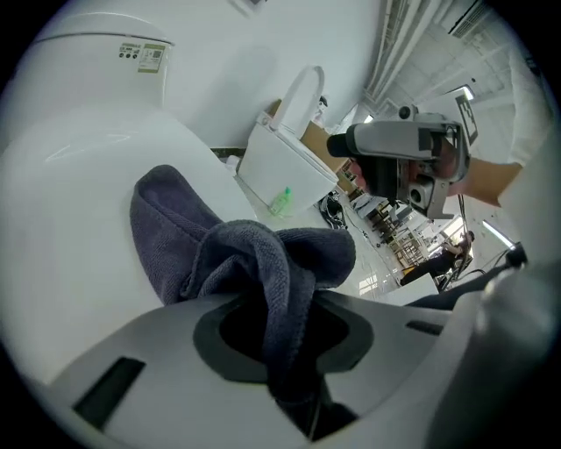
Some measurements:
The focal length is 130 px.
Question: At what distance from the camera does point column 237, row 105 appear? I need it in millimetres.
Answer: 704mm.

Question: At what distance from the camera does point column 337, row 198 appear? I need it in millimetres.
Answer: 1679mm.

Question: At what distance from the camera does point column 379, row 129 appear? I need it in millimetres.
Answer: 78mm.

Question: At what distance from the camera does point column 318, row 113 appear? I need it in millimetres.
Answer: 1137mm.

Question: At what distance from the camera does point column 330, row 250 appear? I need it in millimetres.
Answer: 90mm.

Question: At what distance from the camera does point column 362, row 138 appear? I need it in millimetres.
Answer: 86mm.

Question: Depth estimate for point column 241, row 187, please. I need it in millimetres.
Answer: 933mm.

Question: What's the distance between point column 337, row 198 and point column 318, row 113? I need it in millimetres.
Answer: 1058mm.

